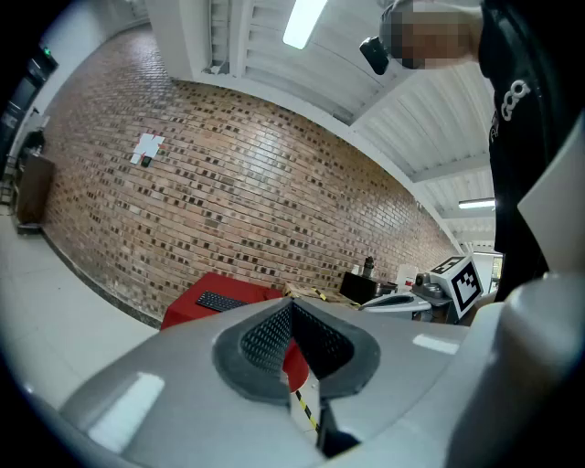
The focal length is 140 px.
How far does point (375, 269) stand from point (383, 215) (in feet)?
2.260

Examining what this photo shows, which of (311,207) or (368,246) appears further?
(368,246)

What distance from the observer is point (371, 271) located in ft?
3.845

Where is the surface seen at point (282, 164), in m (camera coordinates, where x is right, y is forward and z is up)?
(-0.081, 1.168, 0.606)

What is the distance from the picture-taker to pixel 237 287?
0.892 meters

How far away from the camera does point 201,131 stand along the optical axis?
936mm

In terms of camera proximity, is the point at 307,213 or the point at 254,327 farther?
the point at 307,213

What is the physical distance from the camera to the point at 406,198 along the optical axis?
176.8 centimetres

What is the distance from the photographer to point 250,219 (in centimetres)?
108.7

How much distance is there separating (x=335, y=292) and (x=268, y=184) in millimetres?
1231

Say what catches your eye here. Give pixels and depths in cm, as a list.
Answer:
- keyboard (220,301): 60.0 cm

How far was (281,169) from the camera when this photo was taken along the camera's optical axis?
1164mm

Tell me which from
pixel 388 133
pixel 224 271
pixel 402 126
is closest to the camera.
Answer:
pixel 224 271

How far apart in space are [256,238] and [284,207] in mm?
350

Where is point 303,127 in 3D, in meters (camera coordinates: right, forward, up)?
(0.125, 1.235, 1.080)

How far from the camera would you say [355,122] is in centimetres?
134.3

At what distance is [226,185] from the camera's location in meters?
1.024

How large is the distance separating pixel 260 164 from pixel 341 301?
1354 millimetres
